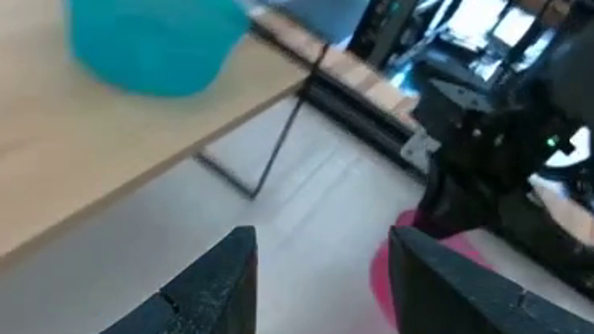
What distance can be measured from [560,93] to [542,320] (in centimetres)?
31.7

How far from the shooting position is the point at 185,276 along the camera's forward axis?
81mm

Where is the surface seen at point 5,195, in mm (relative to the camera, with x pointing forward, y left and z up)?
(237, 135, -13)

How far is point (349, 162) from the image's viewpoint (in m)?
0.64

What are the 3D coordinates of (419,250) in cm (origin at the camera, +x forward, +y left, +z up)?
(9.3, -2.1, -1.5)

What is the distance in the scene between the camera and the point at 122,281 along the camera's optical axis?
406 mm

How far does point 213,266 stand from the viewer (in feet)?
0.28

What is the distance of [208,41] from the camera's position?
12.79 inches

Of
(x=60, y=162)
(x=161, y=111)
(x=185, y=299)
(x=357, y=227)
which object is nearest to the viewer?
(x=185, y=299)

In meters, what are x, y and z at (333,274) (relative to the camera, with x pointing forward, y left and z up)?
(0.495, -0.033, -0.101)

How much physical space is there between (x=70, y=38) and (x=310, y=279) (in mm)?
284

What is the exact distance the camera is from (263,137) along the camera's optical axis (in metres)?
0.61

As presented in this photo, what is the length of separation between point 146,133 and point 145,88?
3.7 cm

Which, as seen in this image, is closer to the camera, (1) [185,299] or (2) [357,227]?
(1) [185,299]

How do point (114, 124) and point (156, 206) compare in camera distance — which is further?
point (156, 206)

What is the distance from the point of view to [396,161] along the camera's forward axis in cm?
66.3

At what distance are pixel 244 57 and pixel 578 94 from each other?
23.5cm

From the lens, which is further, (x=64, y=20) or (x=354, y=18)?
(x=354, y=18)

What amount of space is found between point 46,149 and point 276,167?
32.8 centimetres

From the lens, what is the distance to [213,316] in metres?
0.07

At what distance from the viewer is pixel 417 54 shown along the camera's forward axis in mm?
2547

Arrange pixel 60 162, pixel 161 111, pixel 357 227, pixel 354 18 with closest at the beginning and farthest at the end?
pixel 60 162 → pixel 161 111 → pixel 357 227 → pixel 354 18

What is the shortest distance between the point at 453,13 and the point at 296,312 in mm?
2904
